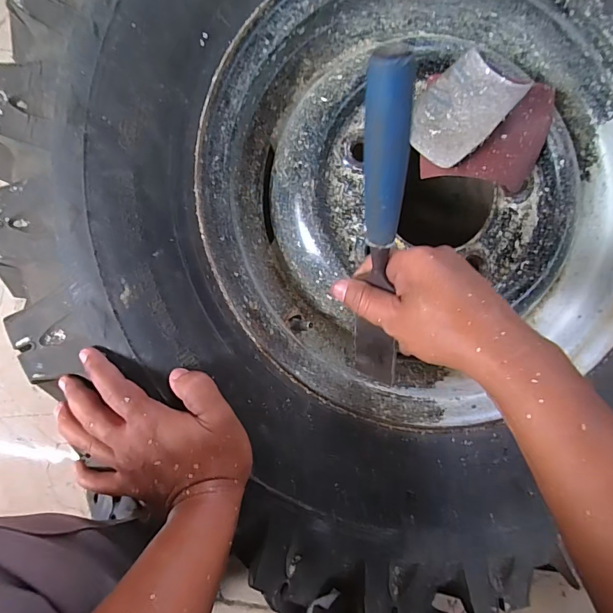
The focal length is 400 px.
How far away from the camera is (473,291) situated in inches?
9.73

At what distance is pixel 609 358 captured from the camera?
37.6 centimetres

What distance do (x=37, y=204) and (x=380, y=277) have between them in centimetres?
27.1

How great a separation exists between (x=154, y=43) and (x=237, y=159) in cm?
10.9

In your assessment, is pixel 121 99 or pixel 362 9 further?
pixel 362 9

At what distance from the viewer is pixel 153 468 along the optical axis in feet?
0.940

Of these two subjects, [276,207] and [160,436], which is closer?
[160,436]

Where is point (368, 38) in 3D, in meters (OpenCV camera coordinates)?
(0.064, -0.273, 0.406)

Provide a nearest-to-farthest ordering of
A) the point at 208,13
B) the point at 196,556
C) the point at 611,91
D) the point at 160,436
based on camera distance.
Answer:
the point at 196,556
the point at 160,436
the point at 208,13
the point at 611,91

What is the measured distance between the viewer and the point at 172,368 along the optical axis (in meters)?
0.313

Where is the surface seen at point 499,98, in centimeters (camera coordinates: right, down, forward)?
(17.5, -18.9, 36.2)

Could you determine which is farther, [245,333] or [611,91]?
[611,91]

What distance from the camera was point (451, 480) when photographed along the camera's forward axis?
0.345 metres

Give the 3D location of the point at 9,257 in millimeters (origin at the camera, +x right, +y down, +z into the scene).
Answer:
(-238, -39, 319)

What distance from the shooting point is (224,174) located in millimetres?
359

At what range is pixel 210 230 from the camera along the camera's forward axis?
349mm

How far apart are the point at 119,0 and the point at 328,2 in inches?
7.12

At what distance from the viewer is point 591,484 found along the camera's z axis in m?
0.203

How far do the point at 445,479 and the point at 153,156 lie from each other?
36.5 cm

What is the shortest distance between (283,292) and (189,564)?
241mm

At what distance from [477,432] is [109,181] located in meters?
0.380

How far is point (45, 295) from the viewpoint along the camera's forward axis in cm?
31.5

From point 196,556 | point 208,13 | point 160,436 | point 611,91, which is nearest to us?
point 196,556
